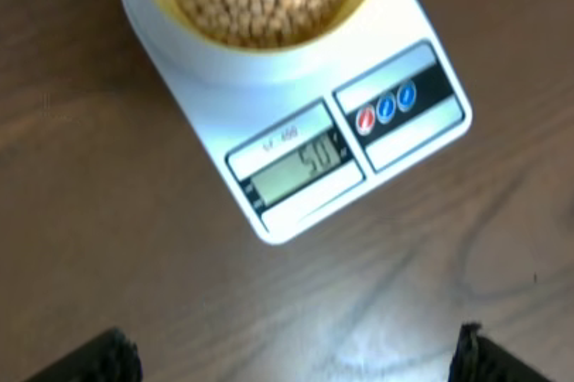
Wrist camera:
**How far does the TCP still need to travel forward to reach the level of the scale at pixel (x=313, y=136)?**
18.7 centimetres from the fingertips.

